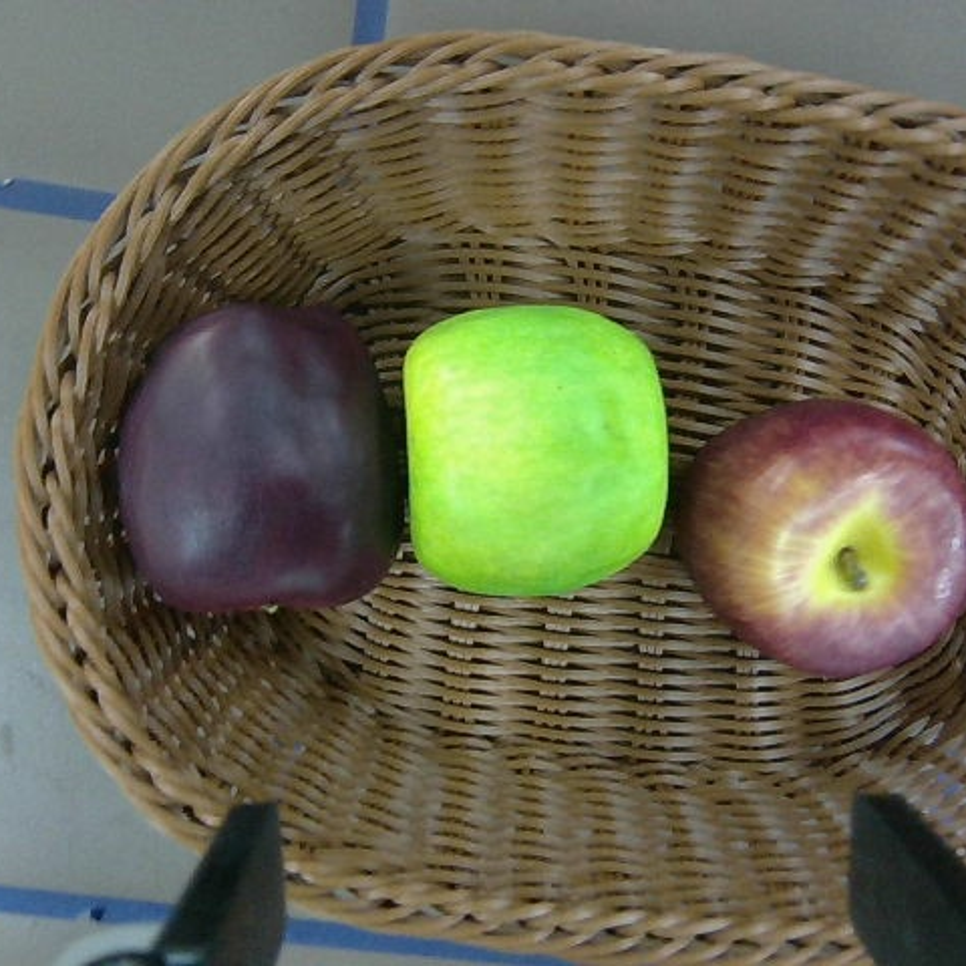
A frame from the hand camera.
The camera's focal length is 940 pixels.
### What's the planar correction from the current tool axis to the apple at 824,518 in centimeters? Answer in a sentence.
Slide 7.3 cm to the right and 4.0 cm up.

### Is the apple at 824,518 beyond where the jaws end up after a 15 cm advance along their pointing direction? Write 1 for yes and 0 for no.
0

